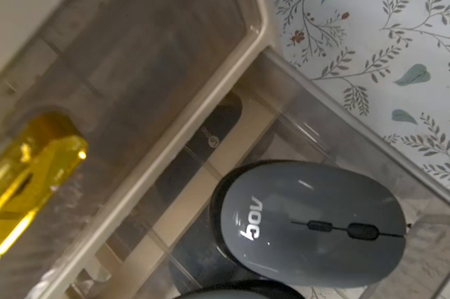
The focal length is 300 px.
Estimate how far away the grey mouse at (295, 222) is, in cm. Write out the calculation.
True size ≈ 10.3 cm
Edge pixels: (210, 216), (405, 232)
Apparent size = sqrt((405 - 210)^2 + (232 - 216)^2) = 196 px
Distance = focal length * true size / apparent size = 300 * 10.3 / 196 = 15.8 cm
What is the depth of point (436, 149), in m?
0.26
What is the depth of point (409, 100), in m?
0.28
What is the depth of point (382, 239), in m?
0.15
